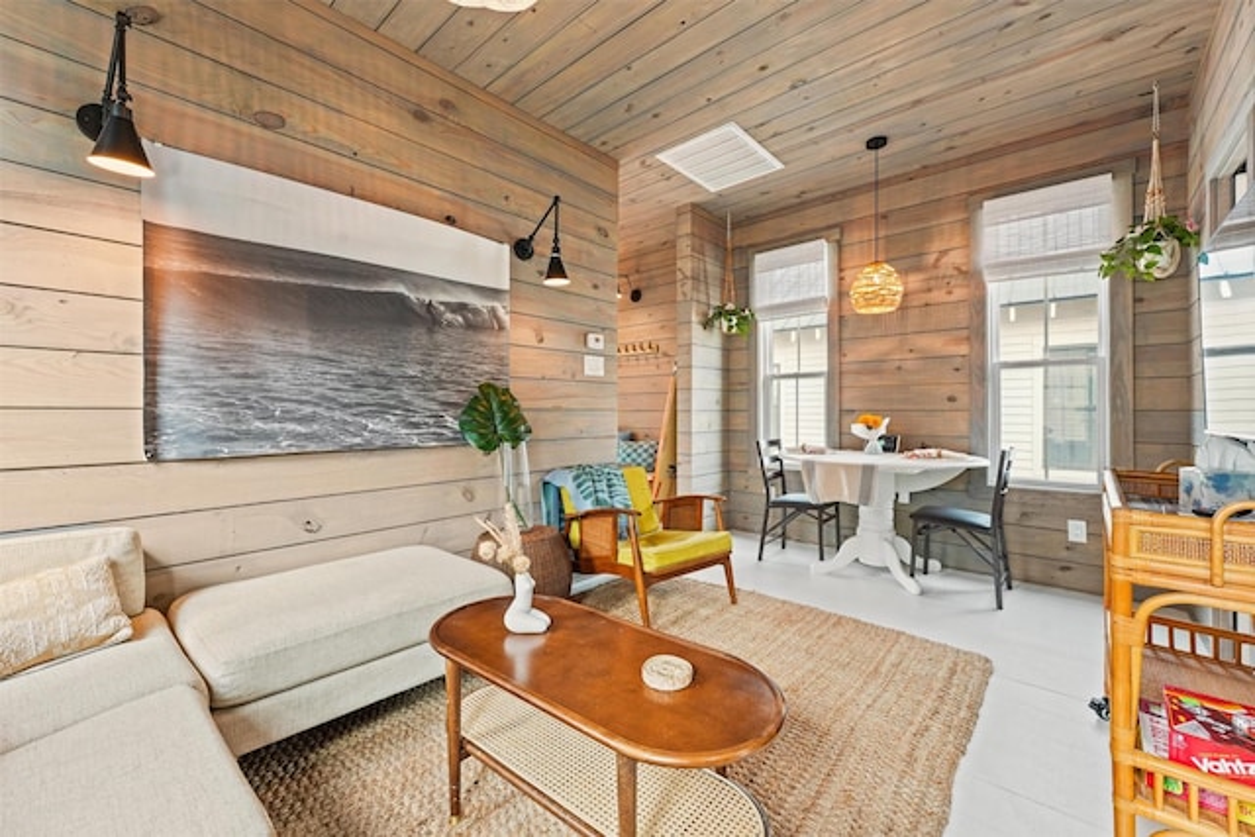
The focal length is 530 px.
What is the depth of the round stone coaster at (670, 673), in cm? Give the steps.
Endpoints: (640, 672), (693, 672)
True size ≈ 12.9 cm
Size in pixels = 693 - 640 = 53 px
Distance from the camera = focal length · true size / size in pixels = 530 · 12.9 / 53 = 129.0 cm
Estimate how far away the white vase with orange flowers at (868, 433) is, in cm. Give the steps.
Endpoints: (870, 413), (870, 453)
True size ≈ 30.1 cm
Size in pixels = 453 - 413 = 40 px
Distance from the camera = focal length · true size / size in pixels = 530 · 30.1 / 40 = 398.8 cm
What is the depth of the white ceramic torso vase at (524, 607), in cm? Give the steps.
Endpoints: (527, 572), (527, 634)
True size ≈ 18.8 cm
Size in pixels = 634 - 572 = 62 px
Distance from the camera = focal length · true size / size in pixels = 530 · 18.8 / 62 = 160.7 cm
